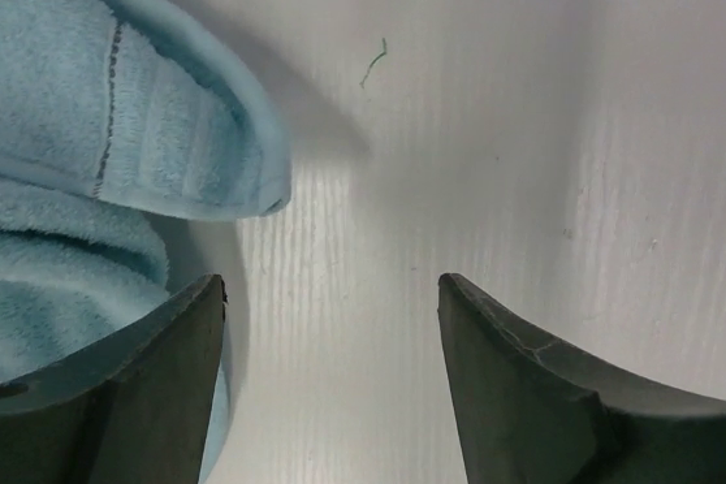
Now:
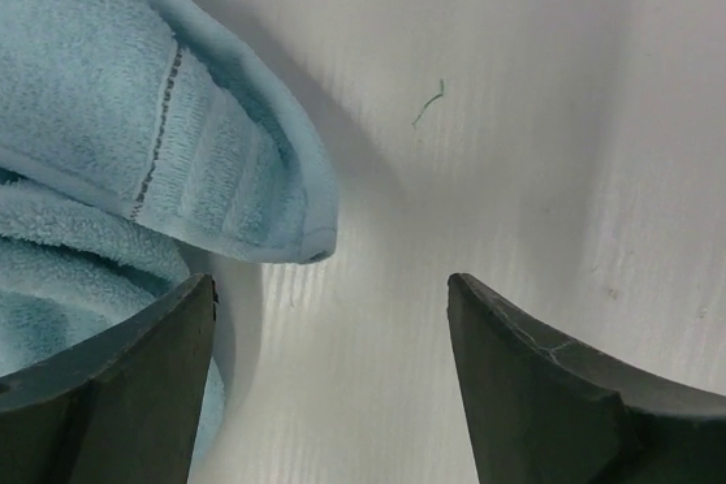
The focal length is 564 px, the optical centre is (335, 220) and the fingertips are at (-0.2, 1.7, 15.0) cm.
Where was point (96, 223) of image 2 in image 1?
[58, 203]
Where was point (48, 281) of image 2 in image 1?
[19, 265]
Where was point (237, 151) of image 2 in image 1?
[186, 117]
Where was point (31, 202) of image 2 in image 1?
out of view
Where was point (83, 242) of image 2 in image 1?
[49, 224]
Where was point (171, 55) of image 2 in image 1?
[110, 32]
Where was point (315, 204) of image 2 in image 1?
[269, 157]
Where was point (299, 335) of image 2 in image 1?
[279, 300]
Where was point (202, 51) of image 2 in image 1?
[144, 25]
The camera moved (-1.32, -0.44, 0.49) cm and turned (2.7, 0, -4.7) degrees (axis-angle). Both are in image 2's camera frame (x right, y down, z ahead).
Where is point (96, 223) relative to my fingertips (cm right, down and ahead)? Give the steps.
Match in image 1: (58, 203)
Lens distortion: small
Without the rotation = (58, 203) rotated by (-2.7, 0, 4.7) degrees = (60, 207)
Disparity in x = 60 − 96 = -36 px
Pixels from centre = 60 − 335 = -275 px
Depth = (focal length × move right − pixels from centre × move ahead) / disparity = (564 × (-1.32) − (-275) × 0.49) / (-36) = (-744.48 − (-134.75)) / (-36) = -609.73 / (-36) = 16.9 cm
Right of the camera = (x − centre x) × depth / focal length = (96 − 335) × 16.9 / 564 = -7.2 cm
Down from the camera = (y − centre y) × depth / focal length = (223 − 220) × 16.9 / 564 = 0.1 cm
Offset = (right, down, depth) − fingertips = (-7.2, 0.1, 16.9) − (-0.2, 1.7, 15.0) = (-7.0, -1.6, 1.9) cm
Between the fingers? no
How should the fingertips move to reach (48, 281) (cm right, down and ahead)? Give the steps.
Match in image 1: (19, 265)
Lens distortion: small
Without the rotation = (19, 265) rotated by (-2.7, 0, 4.7) degrees = (14, 266)
Disparity in x = 14 − 48 = -34 px
Pixels from centre = 14 − 335 = -321 px
Depth = (focal length × move right − pixels from centre × move ahead) / disparity = (564 × (-1.32) − (-321) × 0.49) / (-34) = (-744.48 − (-157.29)) / (-34) = -587.19 / (-34) = 17.3 cm
Right of the camera = (x − centre x) × depth / focal length = (48 − 335) × 17.3 / 564 = -8.8 cm
Down from the camera = (y − centre y) × depth / focal length = (281 − 220) × 17.3 / 564 = 1.9 cm
Offset = (right, down, depth) − fingertips = (-8.8, 1.9, 17.3) − (-0.2, 1.7, 15.0) = (-8.6, 0.2, 2.3) cm
Between the fingers? no
